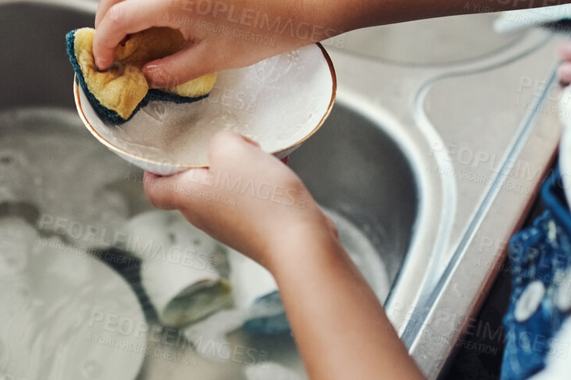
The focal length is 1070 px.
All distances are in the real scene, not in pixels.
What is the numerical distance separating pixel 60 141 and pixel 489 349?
452 mm

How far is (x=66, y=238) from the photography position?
36.2 inches

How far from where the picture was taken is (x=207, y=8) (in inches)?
27.1

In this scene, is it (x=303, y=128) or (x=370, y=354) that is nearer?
(x=370, y=354)

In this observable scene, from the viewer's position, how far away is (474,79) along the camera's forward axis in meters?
0.93

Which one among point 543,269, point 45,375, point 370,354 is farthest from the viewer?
point 45,375

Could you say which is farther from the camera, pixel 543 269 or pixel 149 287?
pixel 149 287

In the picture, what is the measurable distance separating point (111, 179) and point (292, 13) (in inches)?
12.5

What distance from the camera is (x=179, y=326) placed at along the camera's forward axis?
2.89 ft

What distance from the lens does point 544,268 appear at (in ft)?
2.21

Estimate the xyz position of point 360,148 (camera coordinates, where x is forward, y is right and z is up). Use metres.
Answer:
(0.91, 0.06, 0.04)

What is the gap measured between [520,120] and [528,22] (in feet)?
0.55

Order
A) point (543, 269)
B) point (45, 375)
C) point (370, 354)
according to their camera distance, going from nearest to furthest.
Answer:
point (370, 354)
point (543, 269)
point (45, 375)

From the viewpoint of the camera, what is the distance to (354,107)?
89cm

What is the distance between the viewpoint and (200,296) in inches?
35.0

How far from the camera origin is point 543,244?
27.3 inches

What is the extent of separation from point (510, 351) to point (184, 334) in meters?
0.29

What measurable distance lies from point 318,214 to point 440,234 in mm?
195

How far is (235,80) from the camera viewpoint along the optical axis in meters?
0.75

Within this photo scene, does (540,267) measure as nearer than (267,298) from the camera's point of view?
Yes

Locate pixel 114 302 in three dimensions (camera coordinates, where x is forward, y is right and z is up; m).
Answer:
(0.88, -0.14, -0.09)

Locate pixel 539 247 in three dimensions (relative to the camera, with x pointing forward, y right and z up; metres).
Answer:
(0.70, 0.16, -0.03)

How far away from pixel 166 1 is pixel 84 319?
309 mm
